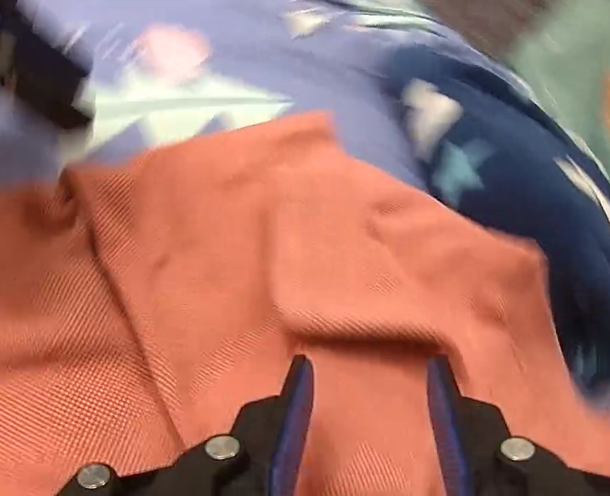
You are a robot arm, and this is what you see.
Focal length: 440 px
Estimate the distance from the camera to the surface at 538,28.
78.2 cm.
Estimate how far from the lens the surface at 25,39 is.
13.8 cm.
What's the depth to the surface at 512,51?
80.2 cm.
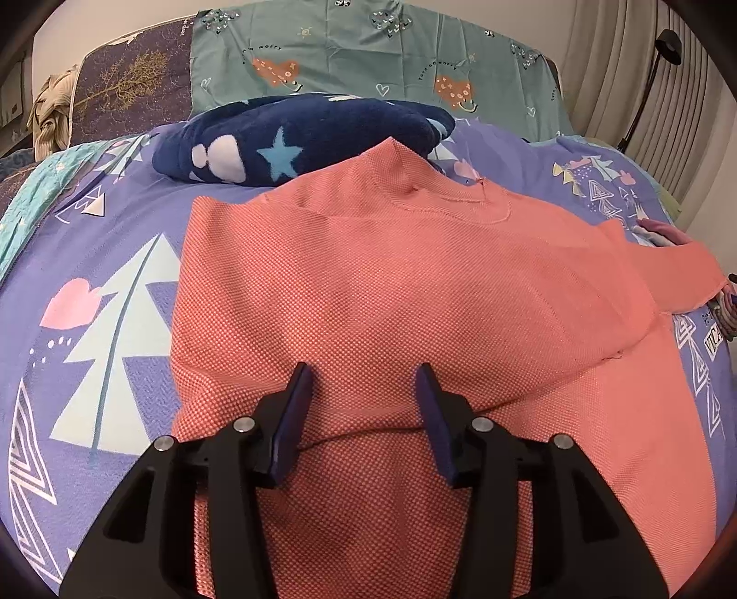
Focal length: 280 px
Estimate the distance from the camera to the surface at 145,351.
10.9 cm.
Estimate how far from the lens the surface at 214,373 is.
9.8 cm.
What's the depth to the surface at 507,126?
79.5 cm.
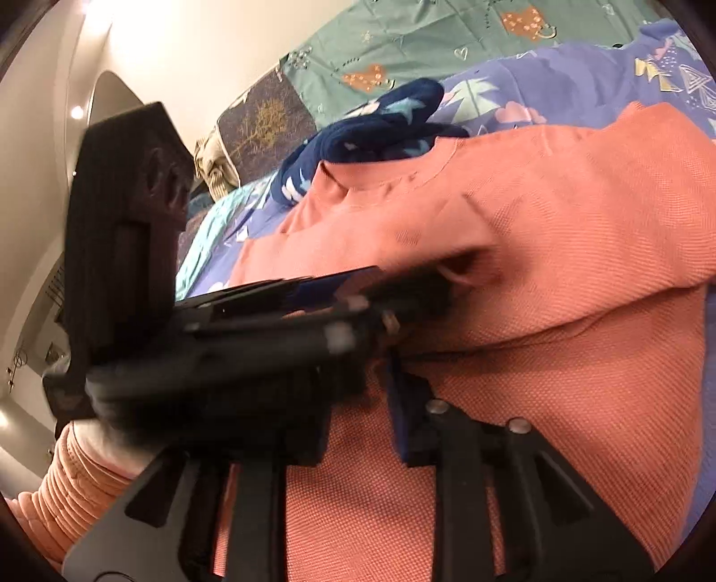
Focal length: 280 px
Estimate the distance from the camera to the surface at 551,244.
10.7 cm.
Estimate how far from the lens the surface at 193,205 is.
113.8 cm.
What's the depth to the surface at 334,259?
20.8 cm.
